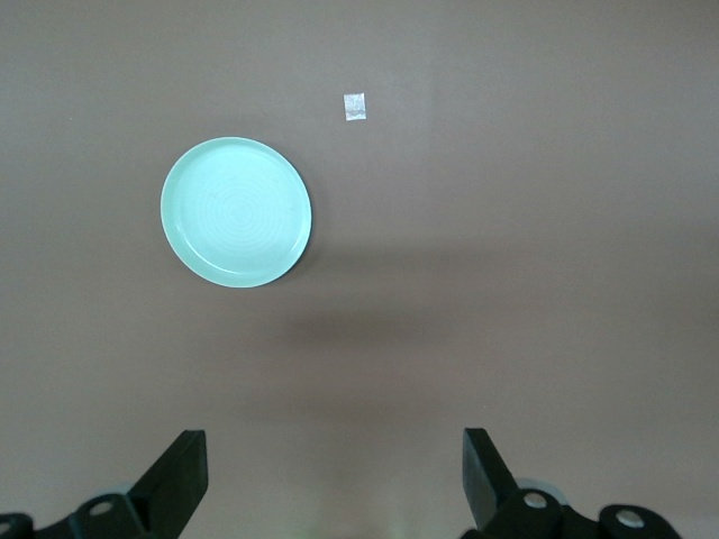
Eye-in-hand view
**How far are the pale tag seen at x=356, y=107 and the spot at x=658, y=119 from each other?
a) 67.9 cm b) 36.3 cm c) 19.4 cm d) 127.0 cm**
b

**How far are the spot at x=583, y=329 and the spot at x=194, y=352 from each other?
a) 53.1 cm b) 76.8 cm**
a

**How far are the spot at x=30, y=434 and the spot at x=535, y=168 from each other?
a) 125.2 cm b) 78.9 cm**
b

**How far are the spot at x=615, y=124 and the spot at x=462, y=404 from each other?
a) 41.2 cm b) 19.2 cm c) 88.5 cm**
a

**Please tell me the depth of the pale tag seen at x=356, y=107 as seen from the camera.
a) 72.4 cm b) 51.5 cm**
b

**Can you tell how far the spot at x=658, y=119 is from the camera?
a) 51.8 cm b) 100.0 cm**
a

